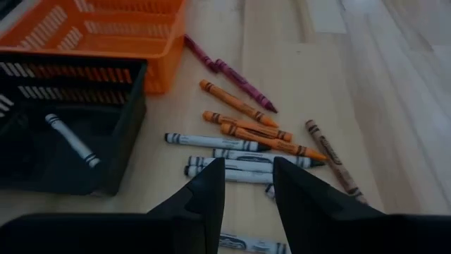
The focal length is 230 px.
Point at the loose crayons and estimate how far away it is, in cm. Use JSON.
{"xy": [246, 144], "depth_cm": 19.4}
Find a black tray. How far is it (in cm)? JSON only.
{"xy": [42, 152], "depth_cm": 19.5}
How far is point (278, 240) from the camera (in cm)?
15.8
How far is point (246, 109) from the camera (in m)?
0.217
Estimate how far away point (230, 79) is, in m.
0.246
